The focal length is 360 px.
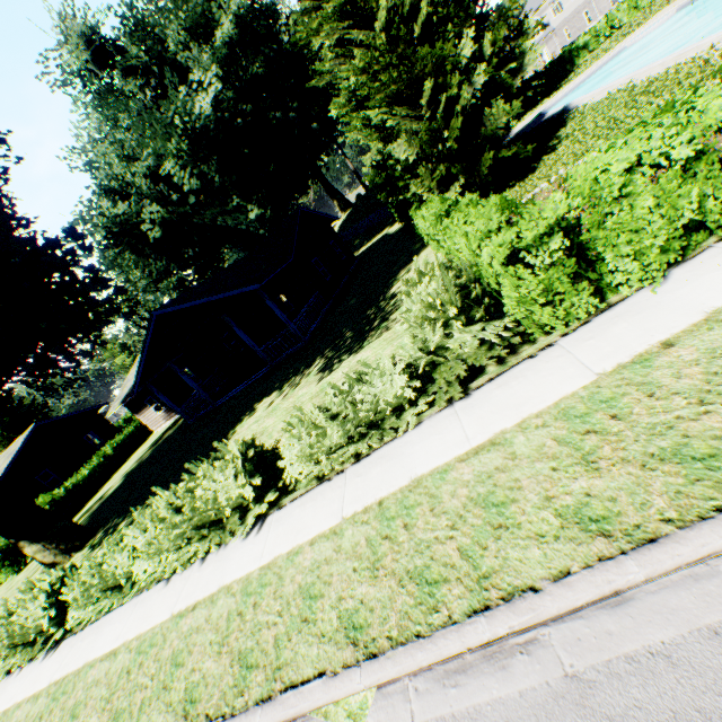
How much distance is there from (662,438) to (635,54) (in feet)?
112

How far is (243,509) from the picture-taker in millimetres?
7230

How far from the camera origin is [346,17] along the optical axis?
12867 mm

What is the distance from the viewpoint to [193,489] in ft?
25.4

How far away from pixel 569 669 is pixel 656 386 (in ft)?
9.05

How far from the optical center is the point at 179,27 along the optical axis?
26000mm

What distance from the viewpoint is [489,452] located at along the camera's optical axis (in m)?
4.54

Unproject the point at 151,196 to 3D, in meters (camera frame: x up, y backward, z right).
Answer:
(12.82, -28.20, -16.35)

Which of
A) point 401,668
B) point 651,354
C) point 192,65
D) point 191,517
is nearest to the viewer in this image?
point 401,668

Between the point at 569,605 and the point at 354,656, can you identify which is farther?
the point at 354,656

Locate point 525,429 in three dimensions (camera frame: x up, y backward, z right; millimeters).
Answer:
(-843, -4457, 2027)

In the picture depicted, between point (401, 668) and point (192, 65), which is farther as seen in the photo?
point (192, 65)

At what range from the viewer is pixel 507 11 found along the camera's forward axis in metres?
27.5

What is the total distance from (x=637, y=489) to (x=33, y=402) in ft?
52.5

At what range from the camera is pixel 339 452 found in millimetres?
6531

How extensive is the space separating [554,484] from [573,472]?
22 cm

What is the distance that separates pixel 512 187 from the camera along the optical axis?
14602 millimetres

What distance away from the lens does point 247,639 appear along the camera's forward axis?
4809mm

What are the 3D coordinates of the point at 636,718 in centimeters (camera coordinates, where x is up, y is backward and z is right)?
(-222, -225, 172)

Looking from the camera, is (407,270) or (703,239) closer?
(703,239)

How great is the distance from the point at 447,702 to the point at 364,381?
4519 millimetres

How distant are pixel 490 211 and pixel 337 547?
6.20 m

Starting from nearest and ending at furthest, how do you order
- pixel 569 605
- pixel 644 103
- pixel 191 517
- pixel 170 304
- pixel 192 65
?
pixel 569 605
pixel 191 517
pixel 644 103
pixel 170 304
pixel 192 65
